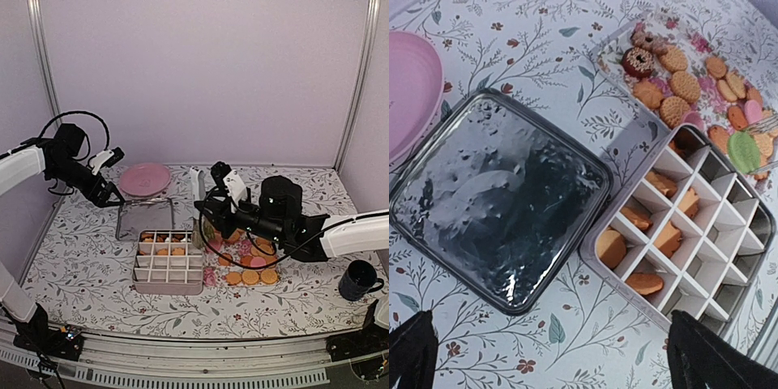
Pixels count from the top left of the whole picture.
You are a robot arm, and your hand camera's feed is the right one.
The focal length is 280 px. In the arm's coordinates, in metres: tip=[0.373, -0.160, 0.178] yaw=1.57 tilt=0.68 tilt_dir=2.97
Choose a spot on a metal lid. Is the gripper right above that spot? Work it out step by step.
Metal lid: at (496, 203)
Going straight down, the gripper lands at: (528, 283)
Gap right in the picture: about -0.032 m
Gap up in the picture: about 0.078 m
Picture right, in the arm's axes = (cos(yaw), sin(yaw)) = (cos(1.57), sin(1.57)) = (0.001, 1.000)
Picture up, in the arm's axes = (-sin(yaw), cos(yaw)) = (-1.000, 0.001)
Move = gap right * picture right + gap up * picture up = -0.032 * (0.001, 1.000) + 0.078 * (-1.000, 0.001) = (-0.078, -0.032) m
Target = tip + move = (0.373, -0.160) + (-0.078, -0.032) = (0.295, -0.192) m
Distance to move = sqrt((-0.078)^2 + (-0.032)^2) = 0.084 m
Lined up (within 0.02 m)? 0.084 >= 0.02, so no
